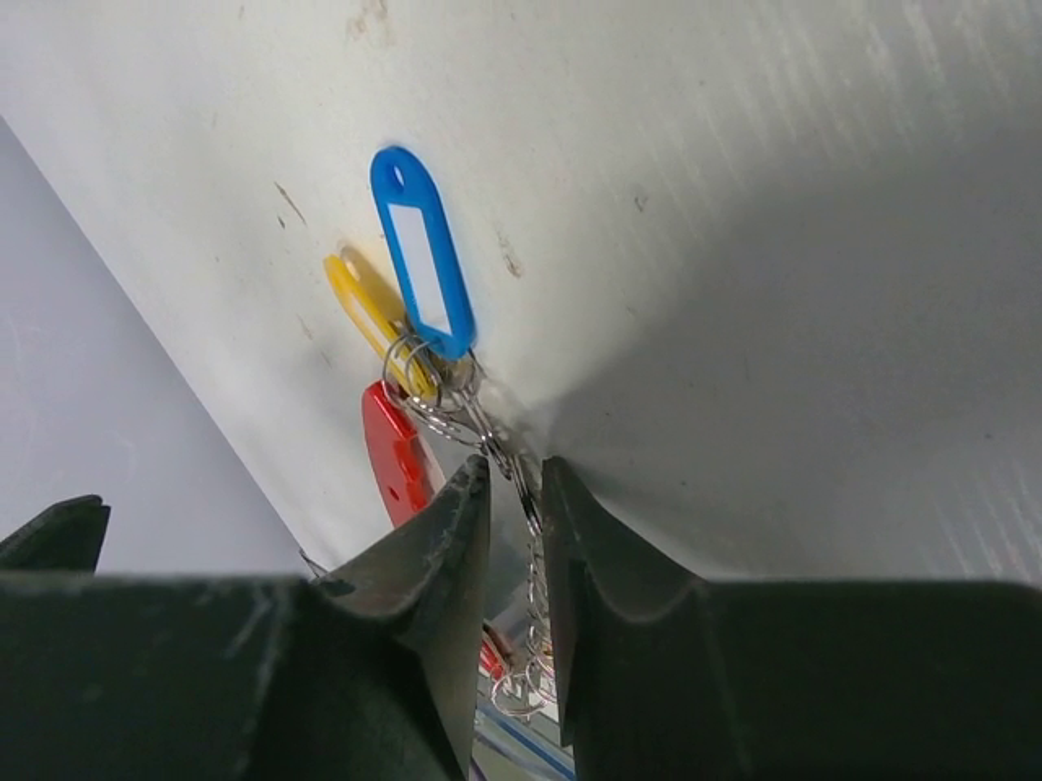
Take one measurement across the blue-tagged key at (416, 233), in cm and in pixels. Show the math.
Real span ≈ 4.8 cm
Opposite edges: (392, 146), (453, 360)
Apparent span = √((453 − 392)² + (360 − 146)²) = 223 px
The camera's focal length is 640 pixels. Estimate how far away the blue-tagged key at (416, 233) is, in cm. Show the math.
Depth = focal length × real span / apparent span = 640 × 4.8 / 223 = 13.8 cm
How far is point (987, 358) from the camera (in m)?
0.07
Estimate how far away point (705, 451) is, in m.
0.11
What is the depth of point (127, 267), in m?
0.55
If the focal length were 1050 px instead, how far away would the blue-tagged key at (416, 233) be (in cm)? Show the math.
Depth = focal length × real span / apparent span = 1050 × 4.8 / 223 = 22.6 cm
